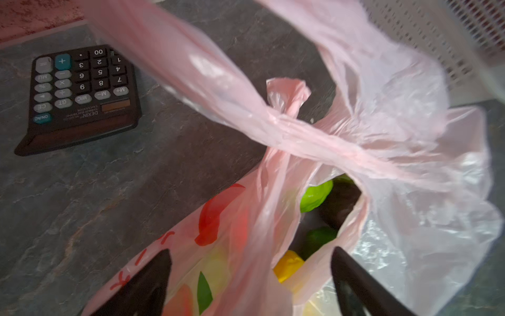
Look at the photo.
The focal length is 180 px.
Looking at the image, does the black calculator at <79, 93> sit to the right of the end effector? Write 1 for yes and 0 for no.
0
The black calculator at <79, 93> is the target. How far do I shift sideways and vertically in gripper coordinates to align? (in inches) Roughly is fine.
8 left / 2 up
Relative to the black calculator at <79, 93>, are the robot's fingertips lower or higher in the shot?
lower
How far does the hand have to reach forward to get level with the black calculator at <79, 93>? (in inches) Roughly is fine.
7
